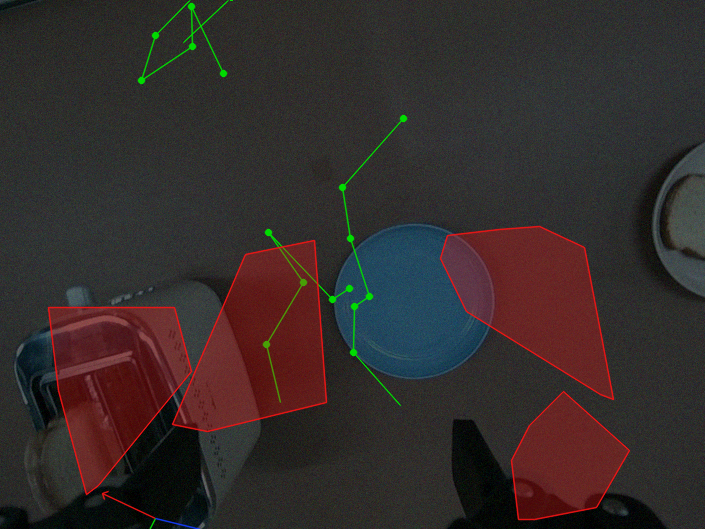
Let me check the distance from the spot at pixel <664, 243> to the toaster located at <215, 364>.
55.6 centimetres
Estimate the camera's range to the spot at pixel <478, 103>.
51.6 centimetres
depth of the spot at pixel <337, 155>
53.7 centimetres
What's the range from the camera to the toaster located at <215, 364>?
49.2 centimetres
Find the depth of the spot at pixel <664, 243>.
51.4 centimetres
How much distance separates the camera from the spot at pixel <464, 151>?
52.6 centimetres
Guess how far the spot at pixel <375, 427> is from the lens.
58.7 centimetres
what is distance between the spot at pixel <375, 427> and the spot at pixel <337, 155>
36.7 centimetres
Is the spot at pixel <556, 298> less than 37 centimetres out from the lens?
no
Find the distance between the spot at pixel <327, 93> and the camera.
52.7 centimetres
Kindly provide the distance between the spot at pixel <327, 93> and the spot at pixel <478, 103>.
18.5 centimetres
